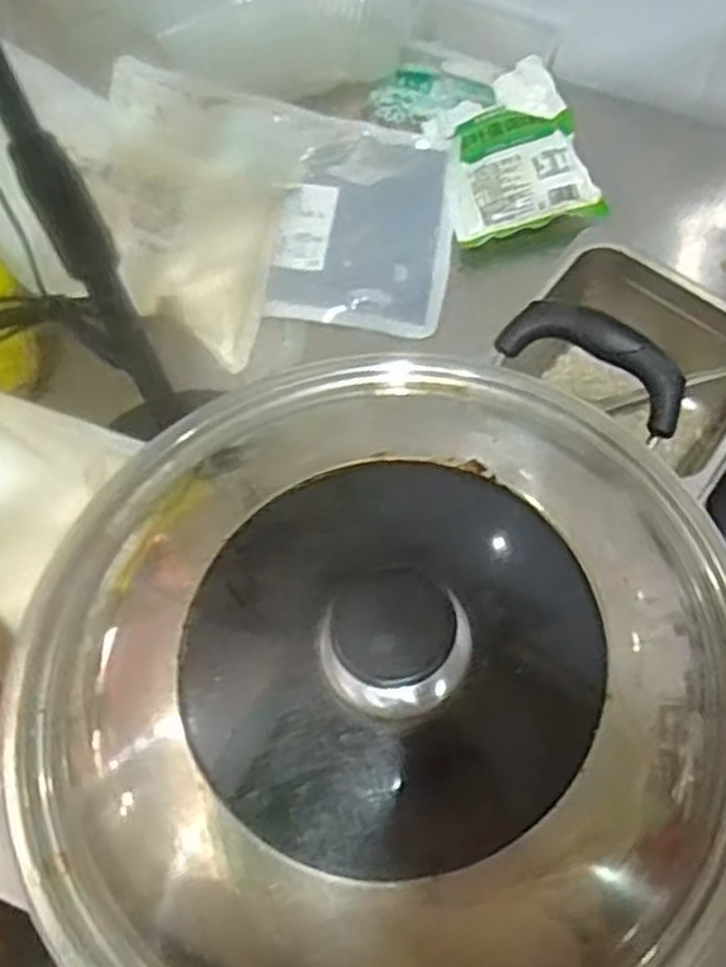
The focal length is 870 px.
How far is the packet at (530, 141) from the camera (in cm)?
74.8
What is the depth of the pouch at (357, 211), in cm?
72.3
